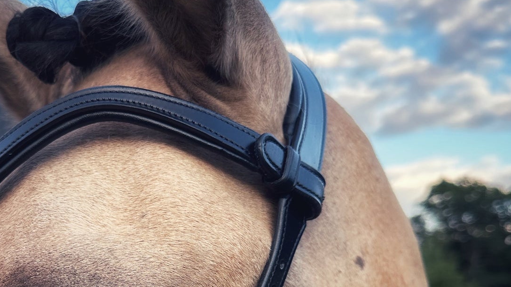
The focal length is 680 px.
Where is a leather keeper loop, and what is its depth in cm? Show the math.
Location: (273, 166)
Endpoints: (262, 134), (292, 191)
Size in pixels = √((292 - 262)² + (191 - 134)²) = 64 px
Real size ≈ 3.0 cm
Distance = focal length · real size / size in pixels = 680 · 3.0 / 64 = 31.9 cm
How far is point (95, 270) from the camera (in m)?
0.279
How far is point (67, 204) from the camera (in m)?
0.293
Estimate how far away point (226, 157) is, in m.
0.321
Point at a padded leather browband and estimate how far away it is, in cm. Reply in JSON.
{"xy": [125, 107], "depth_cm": 31.7}
